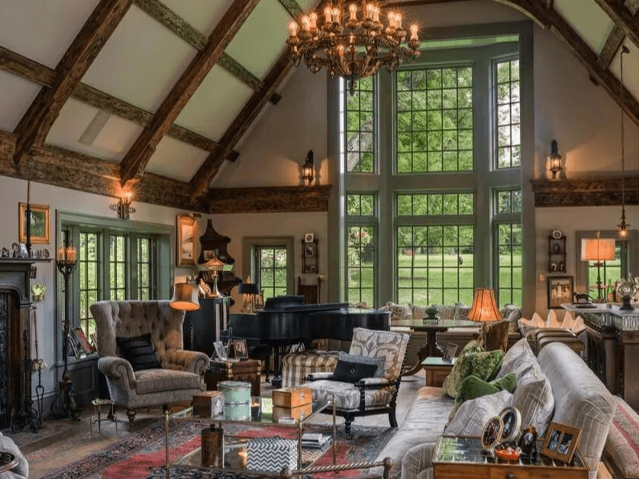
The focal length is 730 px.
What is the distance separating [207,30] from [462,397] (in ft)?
19.5

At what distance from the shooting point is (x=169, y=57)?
856cm

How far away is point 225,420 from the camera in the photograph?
5.14m

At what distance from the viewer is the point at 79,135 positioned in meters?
8.26

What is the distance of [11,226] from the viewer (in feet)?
23.5

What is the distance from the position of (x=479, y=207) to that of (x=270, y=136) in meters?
3.67

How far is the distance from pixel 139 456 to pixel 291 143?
7182 mm

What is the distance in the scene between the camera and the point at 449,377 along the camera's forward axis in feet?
19.4

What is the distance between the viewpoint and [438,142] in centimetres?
1231

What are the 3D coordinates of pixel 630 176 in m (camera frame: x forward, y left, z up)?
(11.08, -4.69, 0.95)

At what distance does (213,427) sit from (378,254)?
24.5 feet

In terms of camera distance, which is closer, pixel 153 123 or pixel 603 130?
pixel 153 123

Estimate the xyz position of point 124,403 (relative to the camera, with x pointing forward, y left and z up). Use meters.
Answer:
(6.84, 1.84, -1.55)

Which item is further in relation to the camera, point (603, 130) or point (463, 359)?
point (603, 130)

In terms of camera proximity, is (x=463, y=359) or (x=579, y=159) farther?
(x=579, y=159)

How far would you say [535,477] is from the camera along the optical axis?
3199mm

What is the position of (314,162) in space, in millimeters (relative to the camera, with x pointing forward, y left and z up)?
(12032, 90, 1283)

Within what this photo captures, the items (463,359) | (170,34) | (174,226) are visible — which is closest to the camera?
(463,359)

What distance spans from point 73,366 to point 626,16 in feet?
23.8

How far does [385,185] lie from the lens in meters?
12.4

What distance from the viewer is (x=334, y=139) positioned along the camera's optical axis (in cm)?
1196

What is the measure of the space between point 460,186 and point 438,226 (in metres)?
0.76

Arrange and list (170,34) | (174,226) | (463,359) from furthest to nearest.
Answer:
(174,226) → (170,34) → (463,359)
